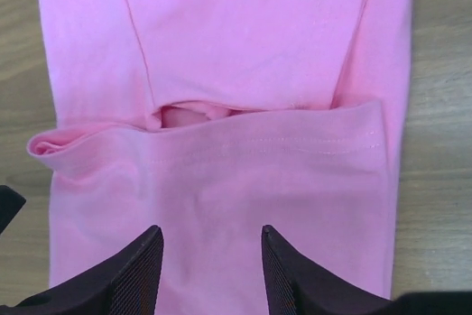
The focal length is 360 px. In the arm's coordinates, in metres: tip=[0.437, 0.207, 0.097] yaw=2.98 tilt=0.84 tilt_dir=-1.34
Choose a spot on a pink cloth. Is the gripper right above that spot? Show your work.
Pink cloth: at (231, 99)
Spot straight below the gripper: (260, 207)
Offset right in the picture ≈ -0.014 m
Offset up in the picture ≈ 0.064 m
Picture right, in the arm's axes = (cos(yaw), sin(yaw)) = (cos(2.98), sin(2.98)) = (-0.987, 0.161)
Picture up, in the arm's axes = (-sin(yaw), cos(yaw)) = (-0.161, -0.987)
Move = offset right × picture right + offset up × picture up = -0.014 × (-0.987, 0.161) + 0.064 × (-0.161, -0.987) = (0.004, -0.065) m
Goal = tip + move = (0.437, 0.207) + (0.004, -0.065) = (0.441, 0.142) m
Length of the move = √(0.004² + (-0.065)²) = 0.065 m
Lined up (within 0.02 m)? 0.065 ≥ 0.02, so no
